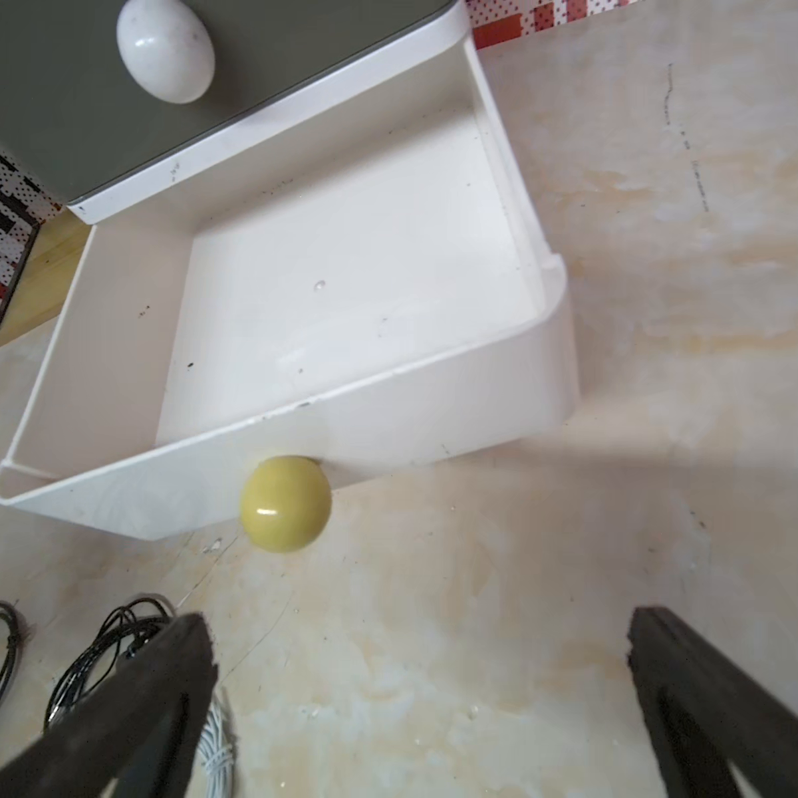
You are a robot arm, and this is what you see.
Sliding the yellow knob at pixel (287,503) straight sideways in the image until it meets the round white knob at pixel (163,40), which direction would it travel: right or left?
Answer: left
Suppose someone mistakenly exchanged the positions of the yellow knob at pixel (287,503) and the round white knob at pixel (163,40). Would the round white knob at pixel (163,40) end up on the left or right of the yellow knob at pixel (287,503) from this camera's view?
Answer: right
